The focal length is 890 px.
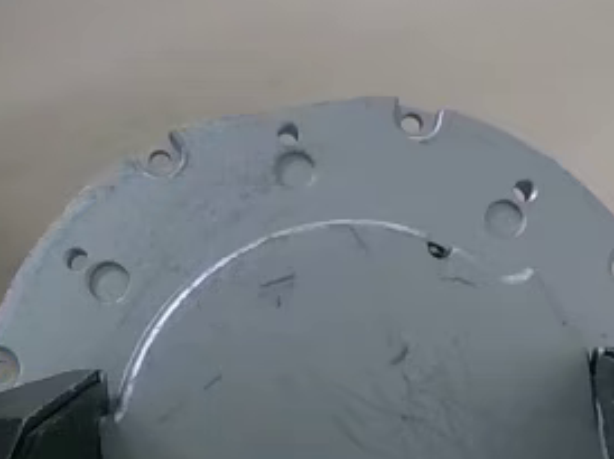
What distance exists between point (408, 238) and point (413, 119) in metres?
0.02

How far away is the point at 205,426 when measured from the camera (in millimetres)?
97

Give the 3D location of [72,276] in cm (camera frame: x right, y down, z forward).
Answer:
(-2.8, 0.6, 10.4)

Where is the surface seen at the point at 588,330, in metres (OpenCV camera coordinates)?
(0.033, 0.012, 0.105)

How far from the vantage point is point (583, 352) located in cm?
10.4

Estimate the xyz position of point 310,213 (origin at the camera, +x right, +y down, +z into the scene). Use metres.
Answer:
(0.000, -0.002, 0.106)

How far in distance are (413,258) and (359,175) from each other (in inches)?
0.48

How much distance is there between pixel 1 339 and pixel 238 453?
31 mm

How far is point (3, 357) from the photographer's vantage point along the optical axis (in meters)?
0.10

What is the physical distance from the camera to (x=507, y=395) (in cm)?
10.1

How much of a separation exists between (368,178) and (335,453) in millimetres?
33

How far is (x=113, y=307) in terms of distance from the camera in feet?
0.34

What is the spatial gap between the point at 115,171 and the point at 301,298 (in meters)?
0.03

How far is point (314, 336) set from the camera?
0.329 ft

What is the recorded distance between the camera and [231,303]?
101mm

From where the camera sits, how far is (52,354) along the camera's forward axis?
101 millimetres

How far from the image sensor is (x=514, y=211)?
0.11 m
